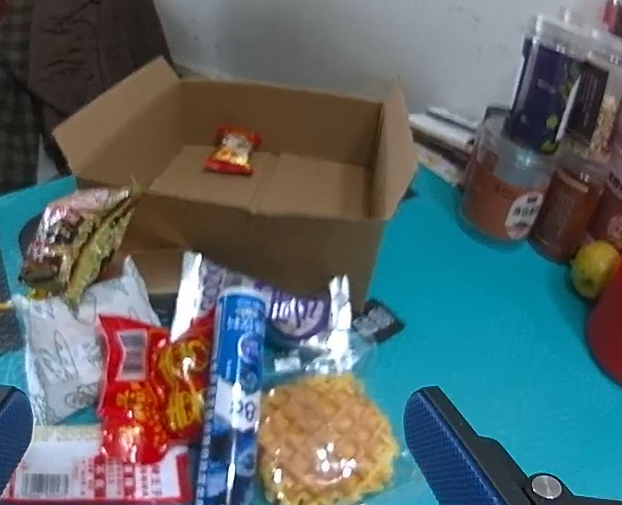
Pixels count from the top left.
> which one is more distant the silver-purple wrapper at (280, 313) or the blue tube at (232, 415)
silver-purple wrapper
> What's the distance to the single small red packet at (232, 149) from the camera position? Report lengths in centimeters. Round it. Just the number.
48
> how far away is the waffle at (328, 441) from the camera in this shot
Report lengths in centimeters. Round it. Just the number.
23
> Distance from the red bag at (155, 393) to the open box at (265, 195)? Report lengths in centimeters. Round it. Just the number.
26
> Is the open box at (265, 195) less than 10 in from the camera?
Nope
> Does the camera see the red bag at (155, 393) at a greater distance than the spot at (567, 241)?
Nope
